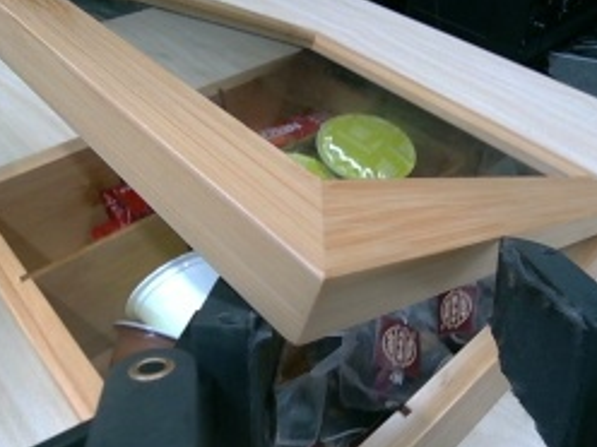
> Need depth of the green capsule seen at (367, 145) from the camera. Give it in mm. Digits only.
277
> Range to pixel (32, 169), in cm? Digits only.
26.7
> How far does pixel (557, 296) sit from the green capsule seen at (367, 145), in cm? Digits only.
21.2
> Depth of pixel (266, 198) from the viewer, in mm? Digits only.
84
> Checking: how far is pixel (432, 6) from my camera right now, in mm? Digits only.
1781
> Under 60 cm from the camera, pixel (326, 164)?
Yes.
